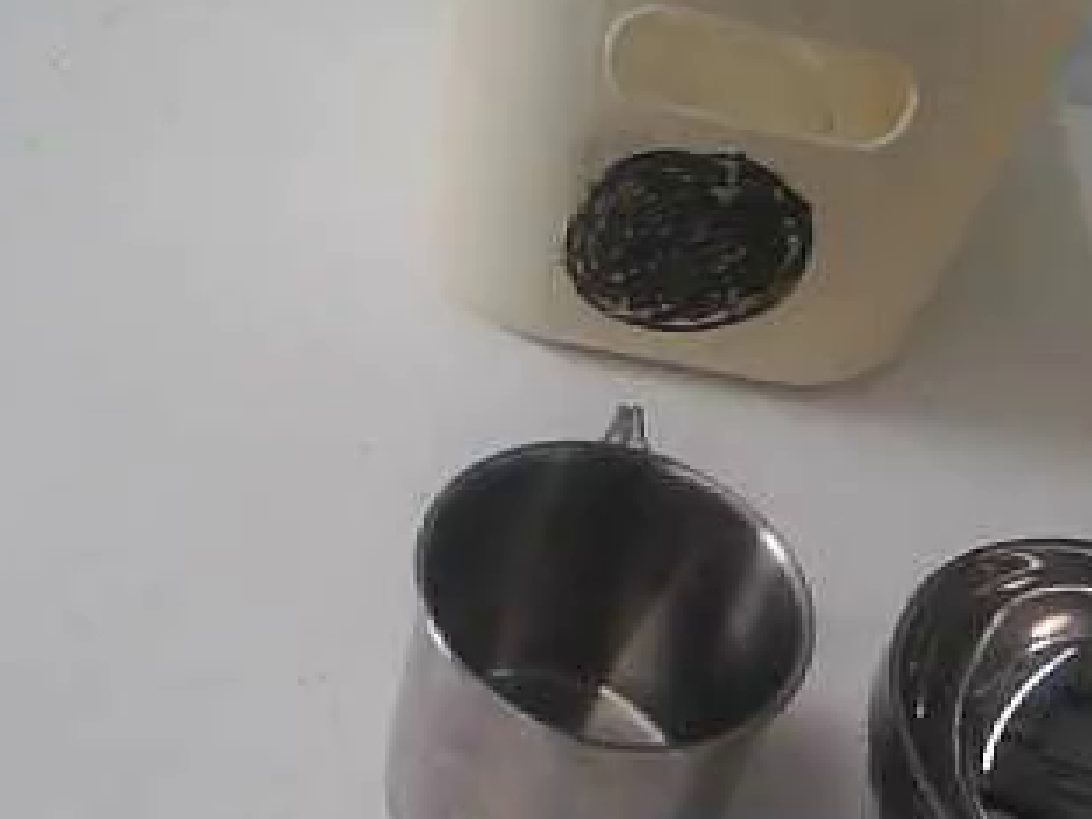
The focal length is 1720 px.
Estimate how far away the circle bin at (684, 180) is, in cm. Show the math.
Physical span ≈ 15.7 cm
Opposite edges: (449, 103), (1037, 103)
Apparent span = 1037 - 449 = 588 px
Distance from the camera = focal length × physical span / apparent span = 1720 × 15.7 / 588 = 45.9 cm
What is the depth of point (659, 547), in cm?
38.7
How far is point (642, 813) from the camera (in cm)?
34.4
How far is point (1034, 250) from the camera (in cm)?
61.3
